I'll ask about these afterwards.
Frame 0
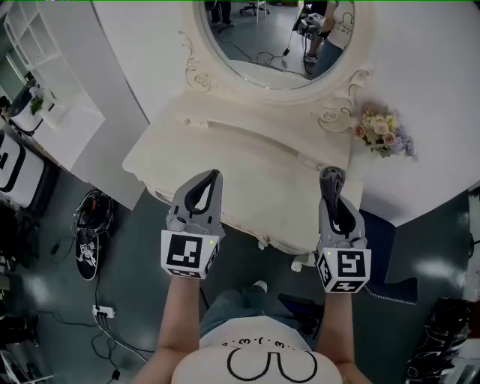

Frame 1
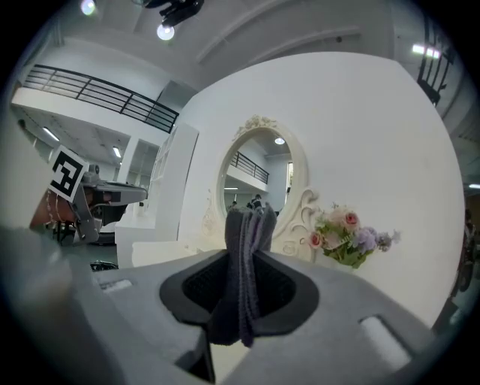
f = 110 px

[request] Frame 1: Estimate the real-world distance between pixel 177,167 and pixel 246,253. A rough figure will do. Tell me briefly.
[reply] 49 inches
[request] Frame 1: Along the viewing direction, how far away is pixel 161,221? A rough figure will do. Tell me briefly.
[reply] Estimated at 38 inches.
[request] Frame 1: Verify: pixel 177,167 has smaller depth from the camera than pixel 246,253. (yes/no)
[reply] no
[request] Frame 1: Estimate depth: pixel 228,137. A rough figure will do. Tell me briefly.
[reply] Estimated at 31 inches.
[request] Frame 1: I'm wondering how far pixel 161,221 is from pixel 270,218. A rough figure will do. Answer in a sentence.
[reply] I get 47 inches.
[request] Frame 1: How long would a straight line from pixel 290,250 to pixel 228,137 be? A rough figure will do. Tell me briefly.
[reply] approx 32 inches
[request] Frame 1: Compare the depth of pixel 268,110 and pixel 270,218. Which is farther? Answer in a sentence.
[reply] Pixel 268,110 lies farther out.
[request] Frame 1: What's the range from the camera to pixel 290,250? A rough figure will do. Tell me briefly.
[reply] Estimated at 15 inches.
